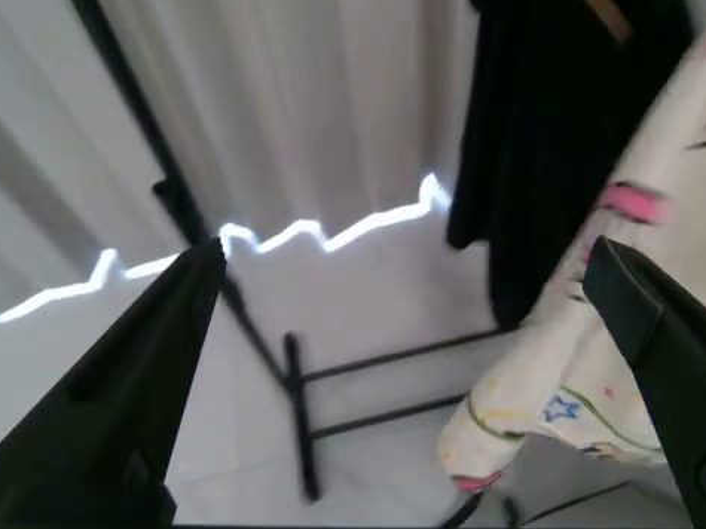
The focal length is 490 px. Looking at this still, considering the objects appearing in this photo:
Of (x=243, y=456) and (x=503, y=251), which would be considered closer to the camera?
(x=503, y=251)

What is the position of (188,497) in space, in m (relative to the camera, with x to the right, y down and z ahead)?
(-0.357, 0.505, 1.056)

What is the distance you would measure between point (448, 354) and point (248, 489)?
56.1cm

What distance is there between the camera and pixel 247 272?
136.4 cm

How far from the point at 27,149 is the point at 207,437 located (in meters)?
0.724

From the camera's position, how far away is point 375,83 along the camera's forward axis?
1.035m

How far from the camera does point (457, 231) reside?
80.1 centimetres

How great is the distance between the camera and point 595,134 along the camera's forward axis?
0.534 meters

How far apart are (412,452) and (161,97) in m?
0.926

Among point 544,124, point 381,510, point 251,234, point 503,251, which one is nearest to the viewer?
point 544,124

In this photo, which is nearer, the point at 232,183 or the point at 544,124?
the point at 544,124

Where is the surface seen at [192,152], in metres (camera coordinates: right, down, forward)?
(-0.358, -0.251, 1.094)

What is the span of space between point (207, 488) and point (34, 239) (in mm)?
709

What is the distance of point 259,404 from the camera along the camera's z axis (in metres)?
1.172

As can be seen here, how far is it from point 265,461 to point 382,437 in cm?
27.0

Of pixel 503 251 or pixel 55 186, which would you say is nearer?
pixel 503 251

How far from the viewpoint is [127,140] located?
1011 millimetres

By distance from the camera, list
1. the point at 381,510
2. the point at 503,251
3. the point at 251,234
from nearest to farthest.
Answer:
the point at 503,251 → the point at 381,510 → the point at 251,234

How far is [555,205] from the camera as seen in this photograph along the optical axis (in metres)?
0.634

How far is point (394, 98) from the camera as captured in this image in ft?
3.509

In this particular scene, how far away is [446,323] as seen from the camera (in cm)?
126.7

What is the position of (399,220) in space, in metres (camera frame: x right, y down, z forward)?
(0.134, -0.127, 1.400)

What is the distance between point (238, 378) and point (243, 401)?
6.4cm
